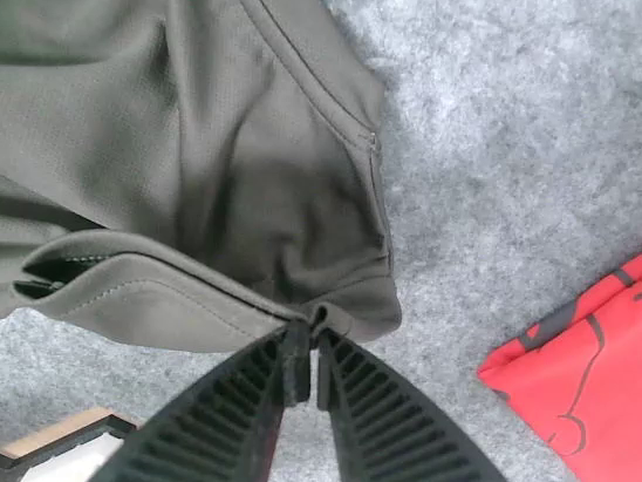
What is the Euclidean distance between the spot at pixel (641, 138) and the crumpled olive-green shirt near (198, 147)?

170 millimetres

Which is the far one, the crumpled olive-green shirt near (198, 147) or the spot at pixel (364, 400)?

the crumpled olive-green shirt near (198, 147)

is the spot at pixel (55, 226) behind the spot at pixel (217, 441) depth-wise
Return a boolean.

true

Check whether the distance from the camera to the spot at pixel (237, 74) exceeds 100 millimetres. Return a boolean.

true

